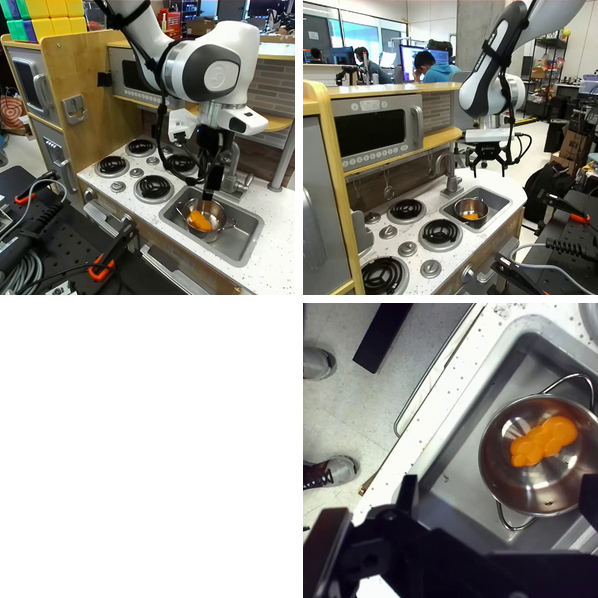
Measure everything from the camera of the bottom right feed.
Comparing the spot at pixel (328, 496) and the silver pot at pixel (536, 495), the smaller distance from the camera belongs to the silver pot at pixel (536, 495).
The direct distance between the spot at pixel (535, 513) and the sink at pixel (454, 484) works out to 0.11 m.
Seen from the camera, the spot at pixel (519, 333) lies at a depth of 0.28 m.
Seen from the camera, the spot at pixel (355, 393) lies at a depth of 0.91 m.
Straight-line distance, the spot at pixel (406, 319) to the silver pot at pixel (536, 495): 0.68 m.
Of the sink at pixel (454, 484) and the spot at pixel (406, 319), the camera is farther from the spot at pixel (406, 319).
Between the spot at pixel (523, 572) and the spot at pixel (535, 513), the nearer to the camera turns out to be the spot at pixel (523, 572).
